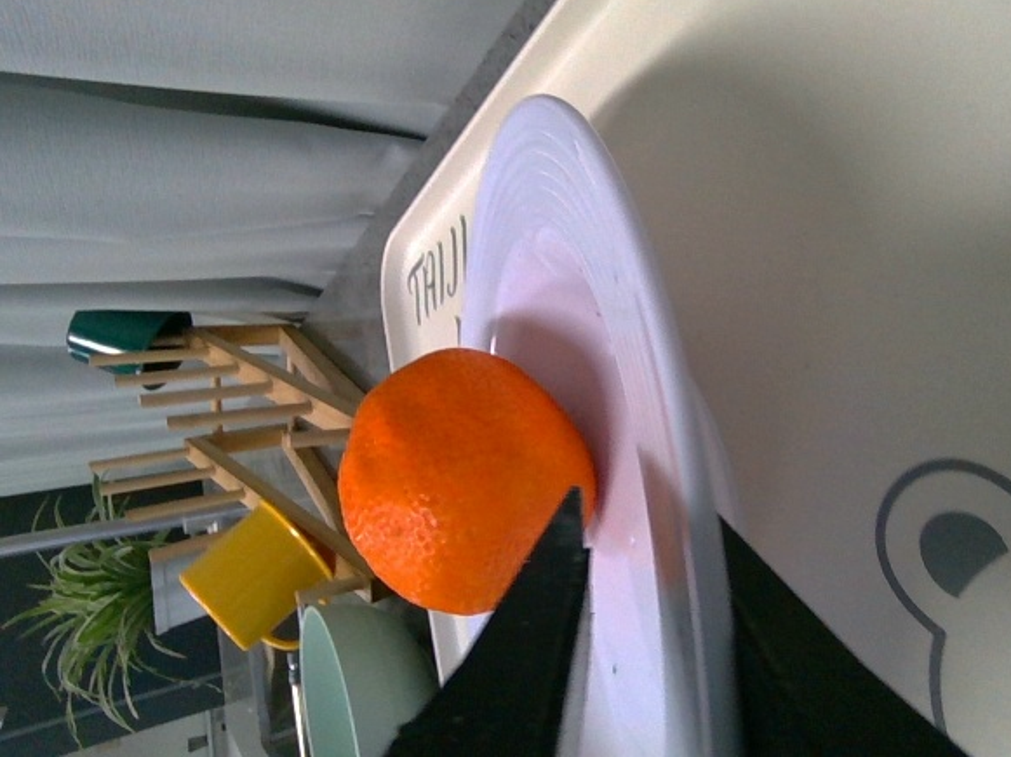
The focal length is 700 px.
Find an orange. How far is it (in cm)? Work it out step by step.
Position in the image: (461, 460)
Edge pixels: (367, 561), (544, 391)
Span in pixels = sqrt((544 - 367)^2 + (561 - 391)^2) = 245 px
True span ≈ 5.9 cm
Distance = focal length * true span / span in pixels = 700 * 5.9 / 245 = 16.9 cm
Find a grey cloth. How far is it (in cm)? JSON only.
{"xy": [157, 195], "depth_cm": 32.5}
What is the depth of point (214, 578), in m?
0.424
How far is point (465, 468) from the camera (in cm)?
15.6
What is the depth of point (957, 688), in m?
0.124
